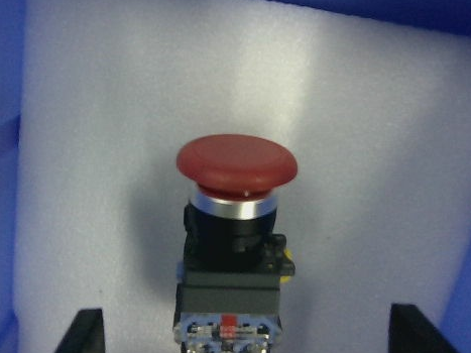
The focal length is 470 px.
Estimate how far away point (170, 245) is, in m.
0.185
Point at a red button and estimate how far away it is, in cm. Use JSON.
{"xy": [233, 167], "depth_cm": 14.7}
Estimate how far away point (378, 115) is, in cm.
17.1
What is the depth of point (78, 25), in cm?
16.1
